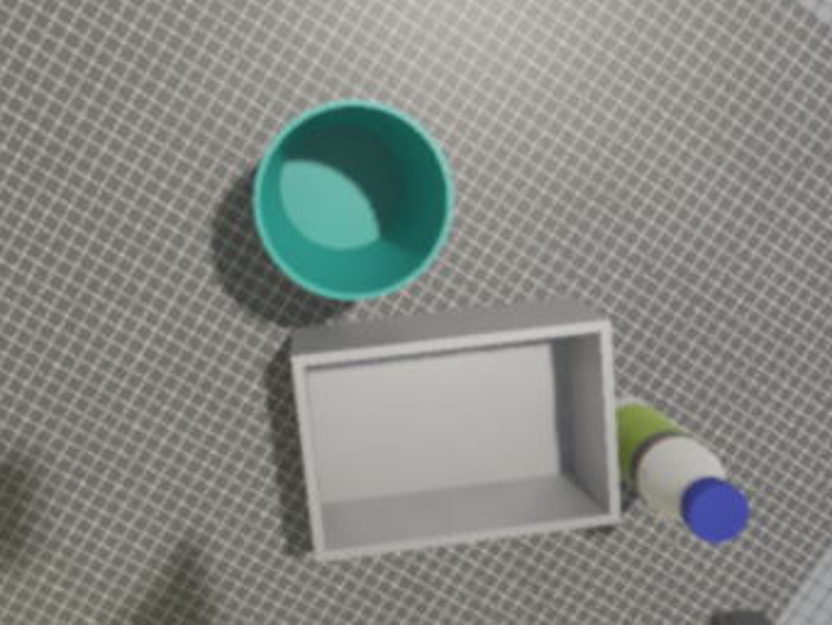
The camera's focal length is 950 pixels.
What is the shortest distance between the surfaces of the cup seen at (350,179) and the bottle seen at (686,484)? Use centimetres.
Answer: 16.5 centimetres.
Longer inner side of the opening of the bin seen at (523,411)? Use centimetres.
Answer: 15.8 centimetres.
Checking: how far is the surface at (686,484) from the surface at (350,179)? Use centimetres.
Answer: 24.6 centimetres.
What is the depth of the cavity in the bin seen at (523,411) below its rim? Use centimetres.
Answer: 6.8 centimetres.
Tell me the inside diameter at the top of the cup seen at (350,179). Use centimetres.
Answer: 8.7 centimetres.
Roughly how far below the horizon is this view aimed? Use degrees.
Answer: 77°.
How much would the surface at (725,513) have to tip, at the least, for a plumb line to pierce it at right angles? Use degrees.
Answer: 0°.
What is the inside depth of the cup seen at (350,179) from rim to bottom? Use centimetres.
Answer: 11.4 centimetres.
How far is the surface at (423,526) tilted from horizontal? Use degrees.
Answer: 89°.
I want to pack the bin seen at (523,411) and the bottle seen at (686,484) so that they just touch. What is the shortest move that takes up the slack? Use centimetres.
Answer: 0.8 centimetres.
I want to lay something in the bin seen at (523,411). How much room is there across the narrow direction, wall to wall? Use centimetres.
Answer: 10.4 centimetres.
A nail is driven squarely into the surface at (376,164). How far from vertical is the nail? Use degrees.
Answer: 0°.
